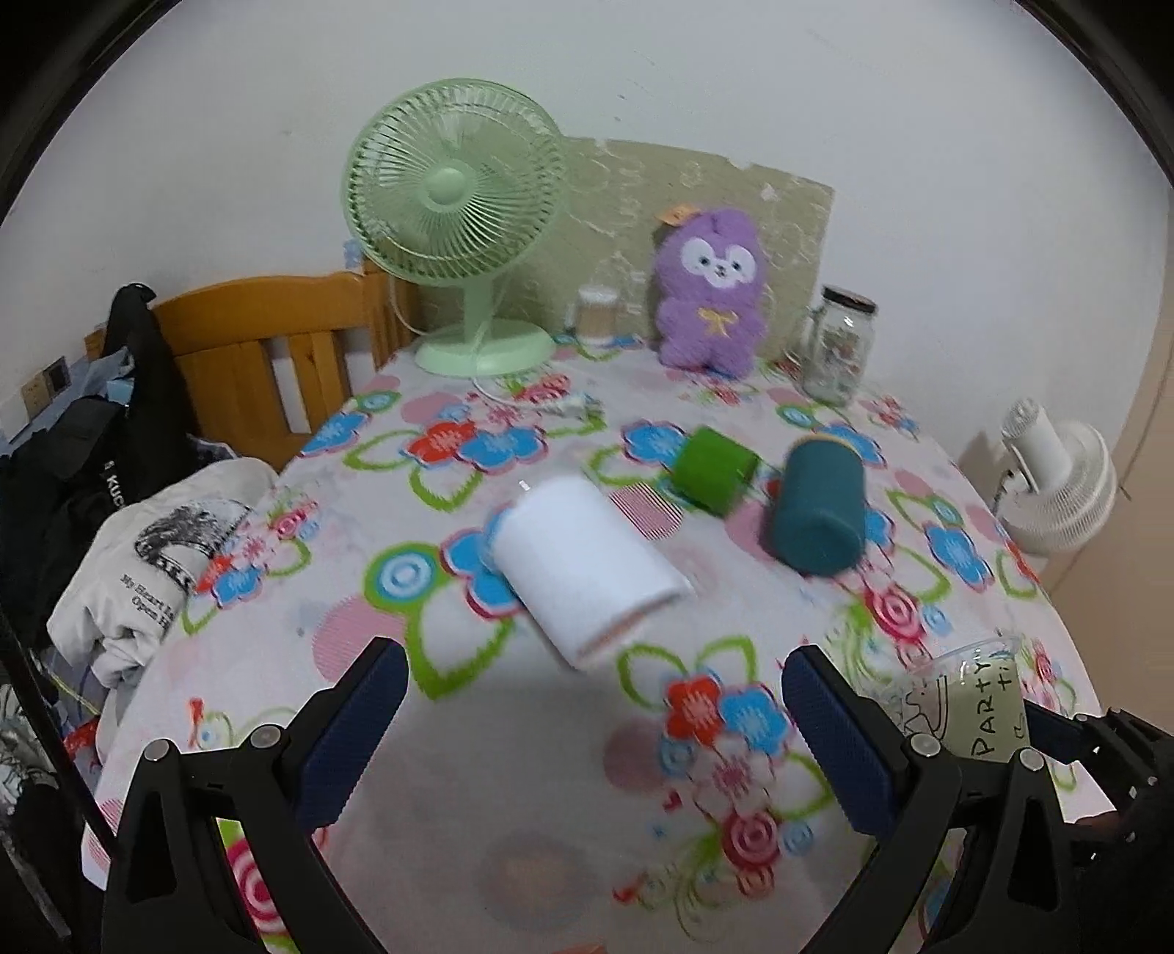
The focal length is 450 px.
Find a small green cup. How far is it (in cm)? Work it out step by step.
Location: (711, 472)
Endpoints: (679, 453), (745, 489)
Size in the image = sqrt((745 - 679)^2 + (489 - 453)^2) = 75 px
Actual size: about 5.1 cm
Depth = focal length * actual size / size in the image = 450 * 5.1 / 75 = 30.6 cm
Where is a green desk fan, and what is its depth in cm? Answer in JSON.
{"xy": [454, 183], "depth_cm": 30.2}
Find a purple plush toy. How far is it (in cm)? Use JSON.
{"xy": [711, 266], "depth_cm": 46.6}
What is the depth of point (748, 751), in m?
0.183
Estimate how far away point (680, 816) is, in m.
0.159
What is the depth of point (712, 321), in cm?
48.4
